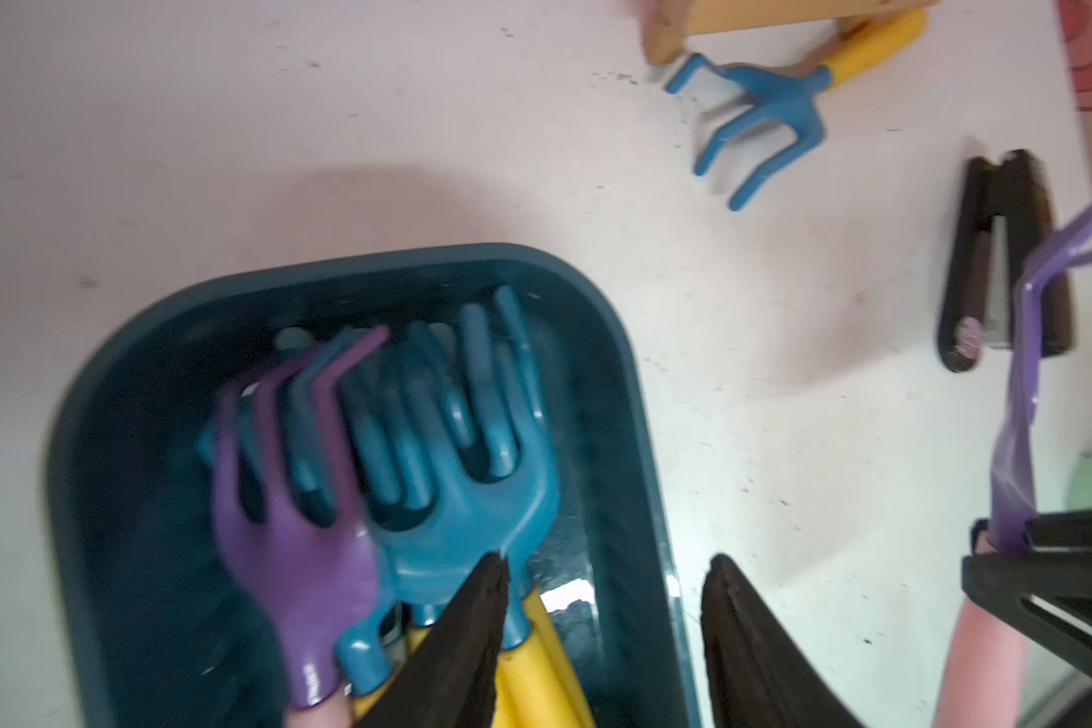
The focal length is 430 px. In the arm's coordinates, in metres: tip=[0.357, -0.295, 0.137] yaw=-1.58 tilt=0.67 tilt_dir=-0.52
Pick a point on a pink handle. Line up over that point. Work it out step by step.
Pink handle: at (986, 664)
Spot straight below the gripper: (534, 498)
Offset right in the image ~ 0.189 m
Offset up in the image ~ -0.074 m
Image right, in the arm's axes = (cos(yaw), sin(yaw)) = (cos(-1.58), sin(-1.58)) = (-0.009, -1.000)
Image up, in the arm's axes = (-sin(yaw), cos(yaw)) = (1.000, -0.009)
Move = offset right * image right + offset up * image up = 0.189 * (-0.009, -1.000) + (-0.074) * (1.000, -0.009) = (-0.076, -0.188) m
New position = tip + move = (0.357, -0.295) + (-0.076, -0.188) = (0.281, -0.483) m
Length of the move = sqrt((-0.076)**2 + (-0.188)**2) = 0.203 m
Already lined up (within 0.02 m)? 0.203 >= 0.02, so no
